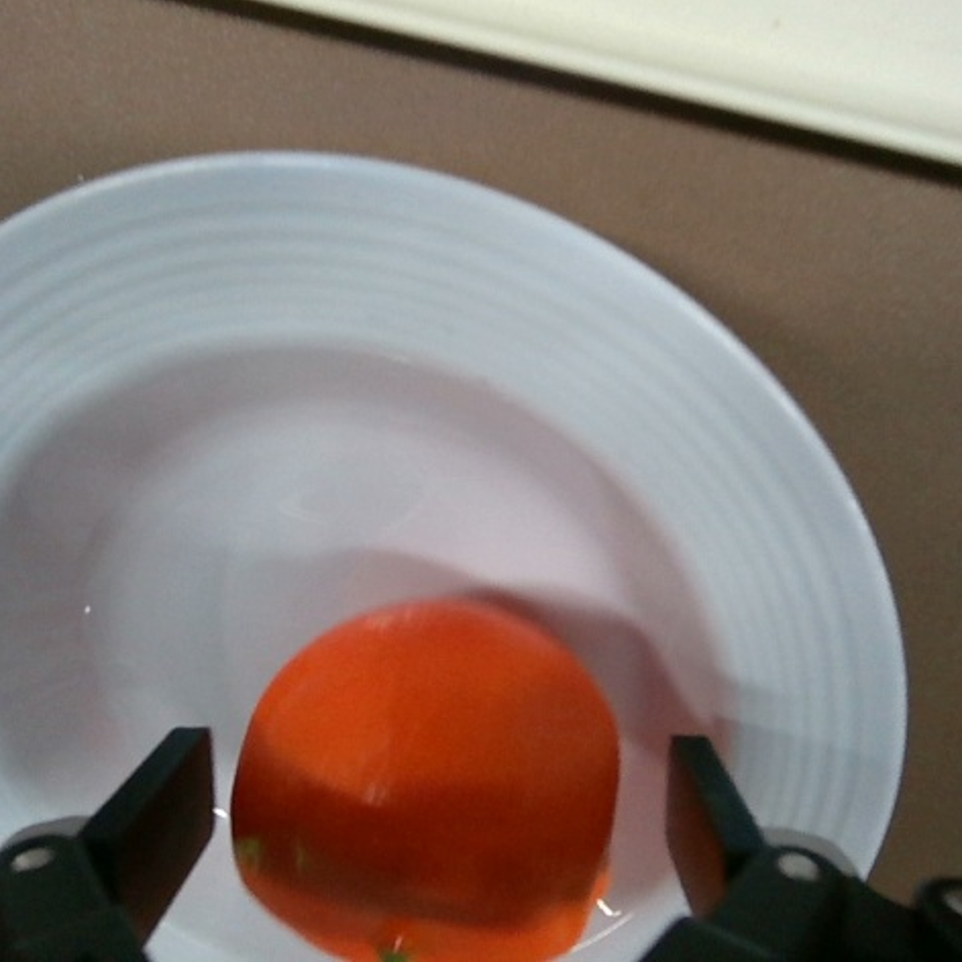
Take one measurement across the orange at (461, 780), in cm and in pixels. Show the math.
Actual size ≈ 6.7 cm
Edge pixels: (237, 780), (618, 780)
Apparent size = 618 - 237 = 381 px
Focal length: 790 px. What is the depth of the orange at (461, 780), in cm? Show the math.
Distance from the camera = focal length · actual size / apparent size = 790 · 6.7 / 381 = 13.9 cm
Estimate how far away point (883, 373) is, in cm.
14.6
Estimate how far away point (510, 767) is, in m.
0.131
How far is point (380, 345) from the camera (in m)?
0.132
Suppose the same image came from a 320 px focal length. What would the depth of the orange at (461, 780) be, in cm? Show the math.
Distance from the camera = focal length · actual size / apparent size = 320 · 6.7 / 381 = 5.6 cm
